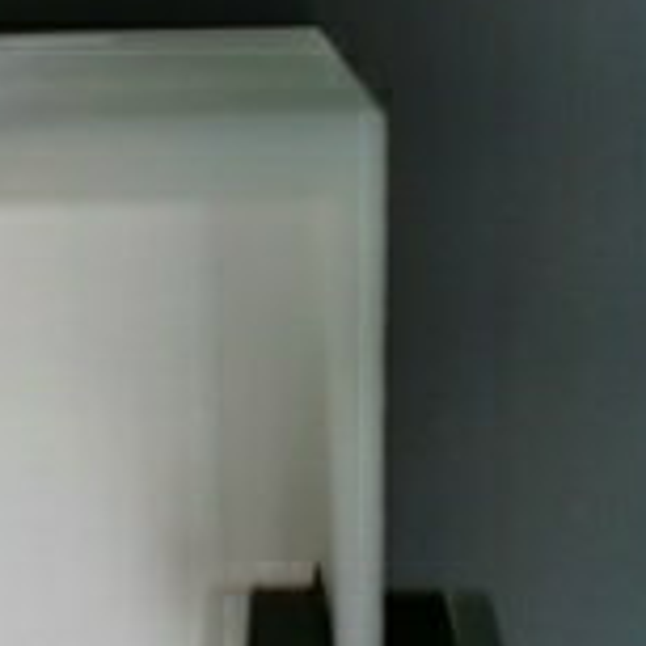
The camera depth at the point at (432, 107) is 0.179 meters.
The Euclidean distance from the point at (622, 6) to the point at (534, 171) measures 0.032 meters.
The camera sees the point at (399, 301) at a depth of 0.186 meters.
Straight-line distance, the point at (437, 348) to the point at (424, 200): 0.024 meters.
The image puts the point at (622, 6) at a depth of 0.178 meters.
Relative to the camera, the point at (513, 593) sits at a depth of 0.202 meters.
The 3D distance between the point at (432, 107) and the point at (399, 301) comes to 0.031 meters.
